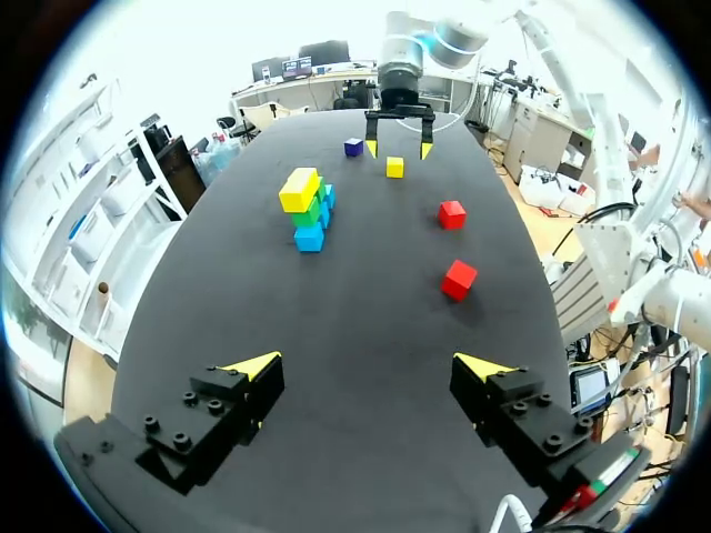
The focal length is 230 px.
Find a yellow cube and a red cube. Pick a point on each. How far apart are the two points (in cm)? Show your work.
Yellow cube: pixel (297, 193), depth ≈ 25.6 cm
Red cube: pixel (460, 277), depth ≈ 25.1 cm
Offset in the image plane ≈ 21.2 cm
Depth offset = 25.6 - 25.1 = 0.5 cm
Total distance = sqrt(offset in the image plane^2 + depth offset^2) = sqrt(21.2^2 + 0.5^2) = 21.2 cm
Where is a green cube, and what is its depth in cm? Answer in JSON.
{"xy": [307, 219], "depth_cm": 29.0}
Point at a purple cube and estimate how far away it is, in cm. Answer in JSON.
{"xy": [353, 144], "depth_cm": 45.1}
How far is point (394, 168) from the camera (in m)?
0.399
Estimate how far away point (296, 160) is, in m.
0.485
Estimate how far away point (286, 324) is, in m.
0.257
